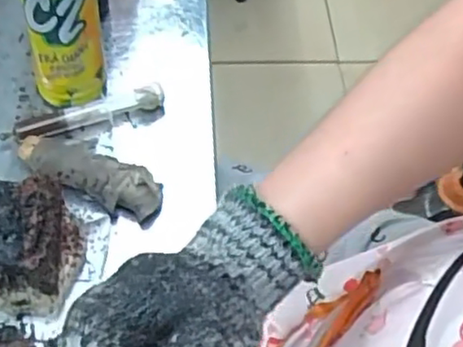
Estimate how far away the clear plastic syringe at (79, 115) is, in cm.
54.1
